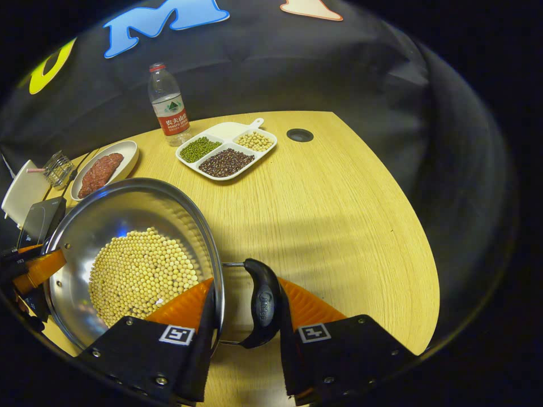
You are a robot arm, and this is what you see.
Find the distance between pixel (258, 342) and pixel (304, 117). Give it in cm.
48.1 cm
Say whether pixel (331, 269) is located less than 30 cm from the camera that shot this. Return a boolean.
True
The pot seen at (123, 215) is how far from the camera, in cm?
18.6 cm
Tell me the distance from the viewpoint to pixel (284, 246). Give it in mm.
196 mm
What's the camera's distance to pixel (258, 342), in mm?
87 mm
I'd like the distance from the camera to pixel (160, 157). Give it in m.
0.317 m
